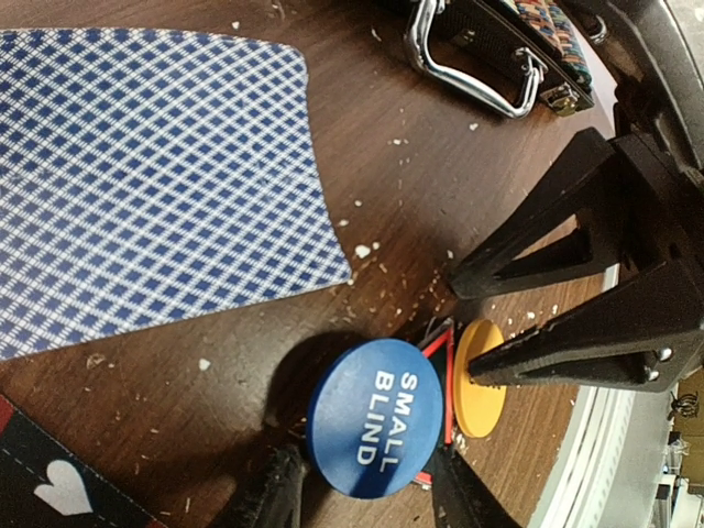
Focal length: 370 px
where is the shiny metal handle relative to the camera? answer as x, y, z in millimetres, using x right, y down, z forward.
(56, -94, 165)
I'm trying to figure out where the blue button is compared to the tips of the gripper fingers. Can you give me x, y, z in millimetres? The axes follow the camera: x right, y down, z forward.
(3, -14, 5)
